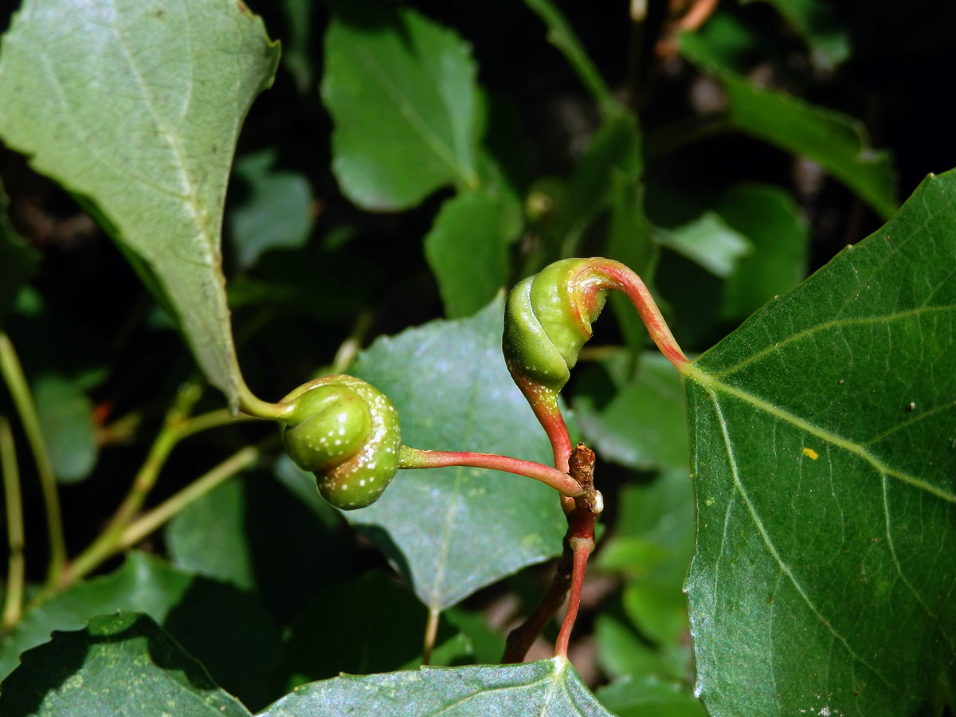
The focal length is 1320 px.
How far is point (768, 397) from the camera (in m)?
0.133
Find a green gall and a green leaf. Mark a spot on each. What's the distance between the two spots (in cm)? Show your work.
Green gall: at (550, 322), depth ≈ 12.7 cm
Green leaf: at (458, 498), depth ≈ 16.3 cm
Offset across the image ≈ 2.3 cm
Depth offset = 16.3 - 12.7 = 3.6 cm
Straight-line distance = √(offset across the image² + depth offset²) = √(2.3² + 3.6²) = 4.3 cm
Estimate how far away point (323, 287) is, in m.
0.207
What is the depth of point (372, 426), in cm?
12.4
